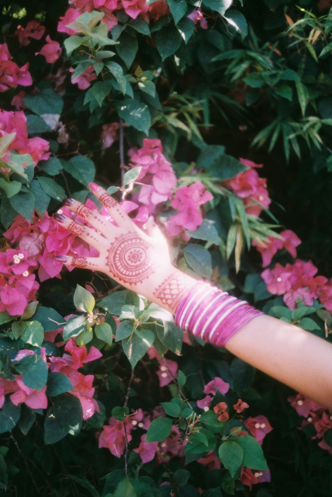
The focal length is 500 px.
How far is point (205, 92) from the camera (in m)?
0.857
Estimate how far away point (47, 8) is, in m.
0.729
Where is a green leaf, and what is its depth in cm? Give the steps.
Location: (44, 102)
Opposite edges: (24, 101), (63, 102)
Size in pixels = sqrt((63 - 24)^2 + (102 - 101)^2) = 39 px
Physical size ≈ 5.2 cm
Distance from the camera = focal length * physical size / size in pixels = 500 * 5.2 / 39 = 66.7 cm
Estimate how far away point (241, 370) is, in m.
0.680
